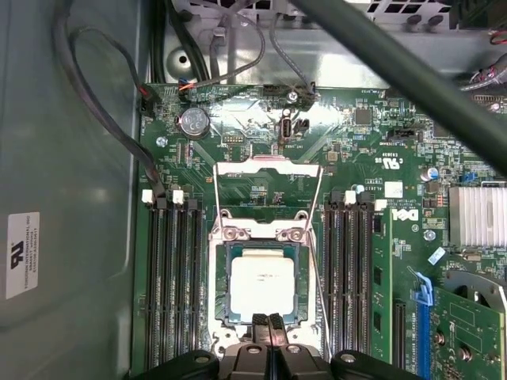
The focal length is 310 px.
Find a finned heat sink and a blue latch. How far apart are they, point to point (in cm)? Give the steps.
Finned heat sink: at (478, 214), depth ≈ 21.6 cm
Blue latch: at (420, 293), depth ≈ 21.7 cm
Difference across the image ≈ 6.8 cm
Depth difference = 21.7 - 21.6 = 0.1 cm
Total distance = sqrt(difference across the image^2 + depth difference^2) = sqrt(6.8^2 + 0.1^2) = 6.8 cm
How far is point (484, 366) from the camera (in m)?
0.162
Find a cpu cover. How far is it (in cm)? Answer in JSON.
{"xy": [269, 165], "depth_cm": 17.0}
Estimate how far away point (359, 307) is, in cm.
21.9
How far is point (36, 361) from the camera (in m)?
0.126
